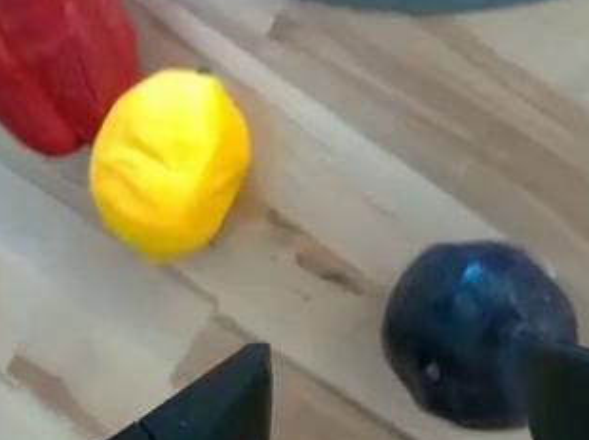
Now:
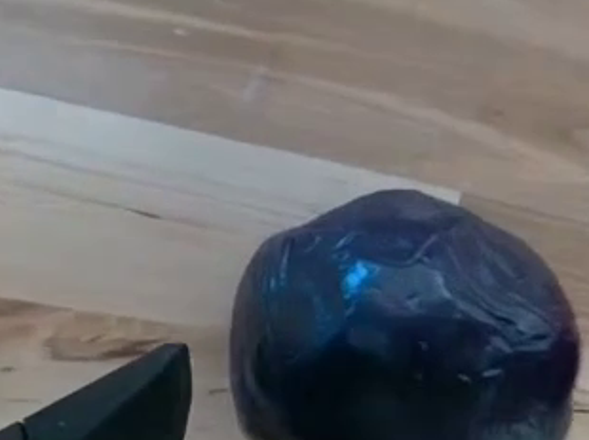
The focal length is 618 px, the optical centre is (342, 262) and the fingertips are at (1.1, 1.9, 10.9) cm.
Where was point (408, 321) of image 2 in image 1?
[488, 302]
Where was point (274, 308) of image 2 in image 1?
[425, 274]
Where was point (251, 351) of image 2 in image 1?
[403, 296]
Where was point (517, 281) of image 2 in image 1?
[549, 305]
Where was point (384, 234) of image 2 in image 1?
[493, 258]
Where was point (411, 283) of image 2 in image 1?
[496, 284]
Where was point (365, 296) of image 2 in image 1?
[472, 283]
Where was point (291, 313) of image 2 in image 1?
[431, 280]
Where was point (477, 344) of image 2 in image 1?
[515, 322]
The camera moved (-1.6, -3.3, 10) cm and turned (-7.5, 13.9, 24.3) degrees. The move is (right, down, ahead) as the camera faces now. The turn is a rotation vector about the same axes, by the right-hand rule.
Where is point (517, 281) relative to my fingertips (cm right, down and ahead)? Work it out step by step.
In image 1: (549, 305)
Lens distortion: small
Corrected for the turn = (549, 305) rotated by (7.5, -13.9, -24.3) degrees = (380, 171)
Shift in x = 380 - 517 = -137 px
Pixels from centre = 380 - 342 = 38 px
Depth = (focal length * move right - pixels from centre * move ahead) / shift = (618 * (-1.6) - 38 * 10) / (-137) = (-988.8 - 380) / (-137) = -1368.8 / (-137) = 10.0 cm
Right of the camera = (x - centre x) * depth / focal length = (517 - 342) * 10.0 / 618 = 2.8 cm
Down from the camera = (y - centre y) * depth / focal length = (281 - 262) * 10.0 / 618 = 0.3 cm
From the fingertips = (right, down, depth) - fingertips = (2.8, 0.3, 10.0) - (1.1, 1.9, 10.9) = (1.7, -1.6, -0.9) cm
Between the fingers? maybe
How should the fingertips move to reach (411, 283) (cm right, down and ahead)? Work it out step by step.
In image 1: (496, 284)
Lens distortion: small
Corrected for the turn = (496, 284) rotated by (7.5, -13.9, -24.3) degrees = (327, 172)
Shift in y = 172 - 283 = -111 px
Pixels from centre = 172 - 262 = -90 px
Depth = (focal length * move down - pixels from centre * move ahead) / shift = (618 * (-3.3) - (-90) * 10) / (-111) = (-2039.4 - (-900)) / (-111) = -1139.4 / (-111) = 10.3 cm
Right of the camera = (x - centre x) * depth / focal length = (411 - 342) * 10.3 / 618 = 1.2 cm
Down from the camera = (y - centre y) * depth / focal length = (283 - 262) * 10.3 / 618 = 0.4 cm
From the fingertips = (right, down, depth) - fingertips = (1.2, 0.4, 10.3) - (1.1, 1.9, 10.9) = (0.1, -1.5, -0.6) cm
Between the fingers? maybe
